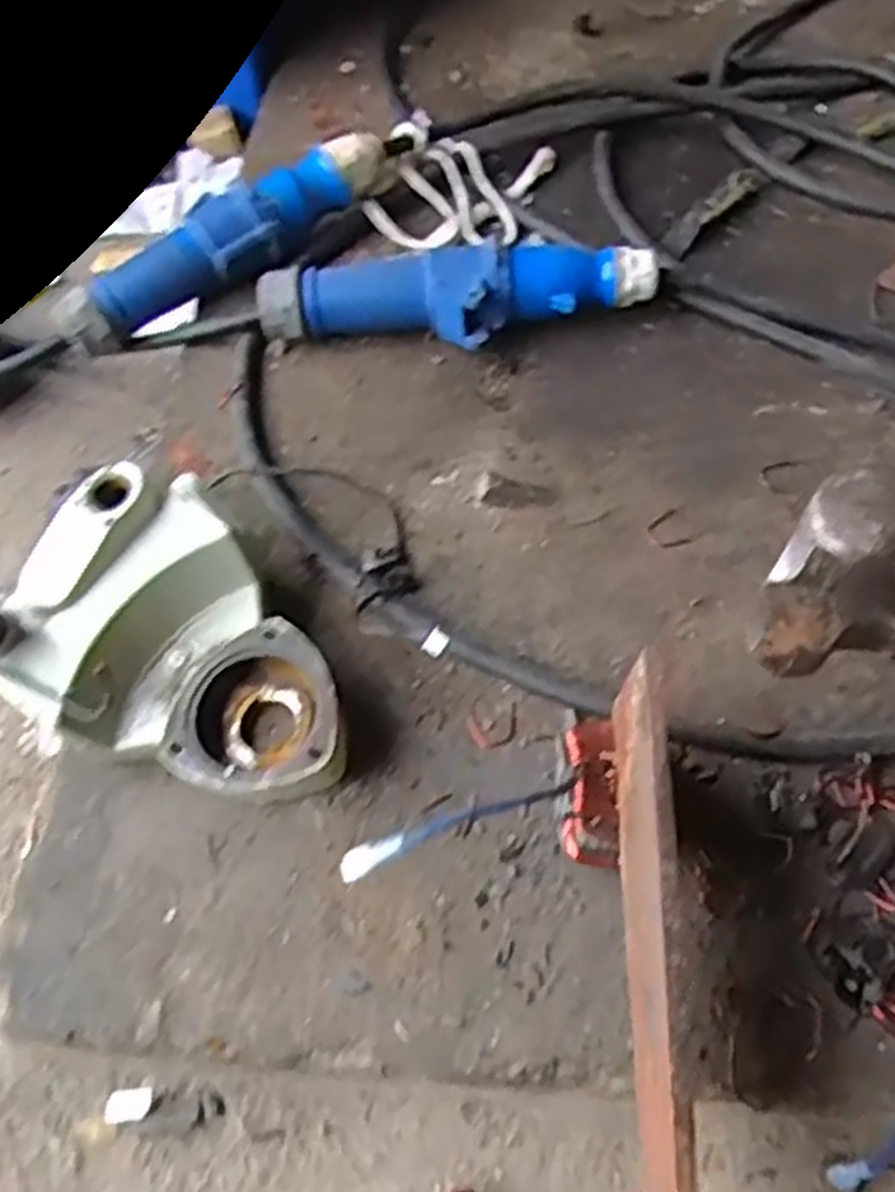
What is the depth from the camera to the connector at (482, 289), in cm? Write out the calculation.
Opposite edges: (258, 320), (659, 270)
Real size across the line of sight ≈ 25.1 cm
Size in pixels = sqrt((659 - 258)^2 + (320 - 270)^2) = 404 px
Focal length ≈ 950 px
Distance from the camera = focal length * real size / size in pixels = 950 * 25.1 / 404 = 59.0 cm
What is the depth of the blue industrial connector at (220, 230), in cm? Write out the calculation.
Opposite edges: (58, 326), (385, 159)
Real size across the line of sight ≈ 24.4 cm
Size in pixels = sqrt((385 - 58)^2 + (326 - 159)^2) = 367 px
Distance from the camera = focal length * real size / size in pixels = 950 * 24.4 / 367 = 63.2 cm
